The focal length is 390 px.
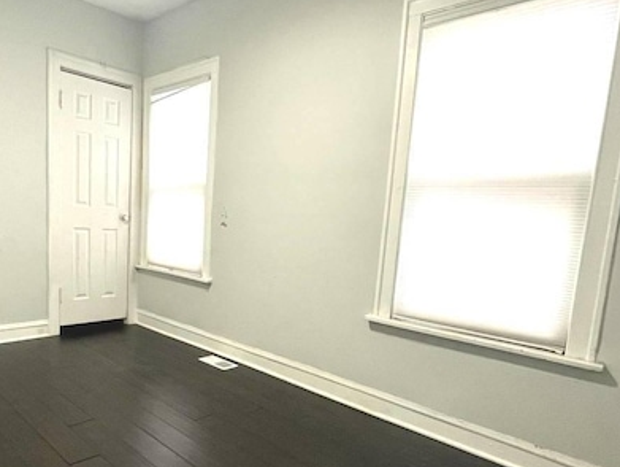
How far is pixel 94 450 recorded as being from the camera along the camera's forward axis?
5.35 ft

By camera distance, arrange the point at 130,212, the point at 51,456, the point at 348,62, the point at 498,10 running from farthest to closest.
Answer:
the point at 130,212 → the point at 348,62 → the point at 498,10 → the point at 51,456

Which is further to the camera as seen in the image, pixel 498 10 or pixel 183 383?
pixel 183 383

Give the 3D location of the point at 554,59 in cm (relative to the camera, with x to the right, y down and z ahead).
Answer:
(104, -73, 170)

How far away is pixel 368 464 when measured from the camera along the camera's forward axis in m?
1.69

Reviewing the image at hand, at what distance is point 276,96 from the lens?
263 cm

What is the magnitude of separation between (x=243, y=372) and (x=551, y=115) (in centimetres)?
230

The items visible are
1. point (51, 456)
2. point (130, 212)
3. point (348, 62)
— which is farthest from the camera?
point (130, 212)

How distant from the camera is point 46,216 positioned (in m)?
3.11

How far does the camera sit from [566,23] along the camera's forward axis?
5.53 feet

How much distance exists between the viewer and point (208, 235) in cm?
305

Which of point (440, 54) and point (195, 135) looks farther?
point (195, 135)

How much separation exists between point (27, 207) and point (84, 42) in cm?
145

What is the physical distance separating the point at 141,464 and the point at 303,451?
701 millimetres

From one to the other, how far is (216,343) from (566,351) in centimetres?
231

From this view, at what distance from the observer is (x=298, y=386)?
2.46 meters

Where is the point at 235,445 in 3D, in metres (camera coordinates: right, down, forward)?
(-0.35, 0.99, 1.75)

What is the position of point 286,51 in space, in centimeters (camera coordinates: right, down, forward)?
(-16, -118, 258)

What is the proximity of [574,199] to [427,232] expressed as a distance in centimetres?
64

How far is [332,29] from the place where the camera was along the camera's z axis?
2364 millimetres

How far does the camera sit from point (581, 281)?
1.62m

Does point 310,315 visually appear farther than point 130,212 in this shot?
No

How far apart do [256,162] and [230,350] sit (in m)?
1.42
